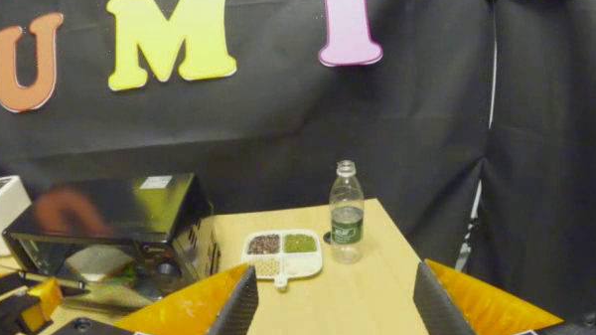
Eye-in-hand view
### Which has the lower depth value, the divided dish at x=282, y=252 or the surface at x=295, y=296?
It looks like the surface at x=295, y=296 is nearer.

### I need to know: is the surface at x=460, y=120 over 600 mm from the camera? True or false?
True

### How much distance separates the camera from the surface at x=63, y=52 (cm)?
64.3 cm or so.

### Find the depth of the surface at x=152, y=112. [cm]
Approximately 74.8 cm.

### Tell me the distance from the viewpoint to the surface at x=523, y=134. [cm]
Somewhere near 66.1 cm.

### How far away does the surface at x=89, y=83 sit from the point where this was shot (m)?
Depth: 0.687 m.

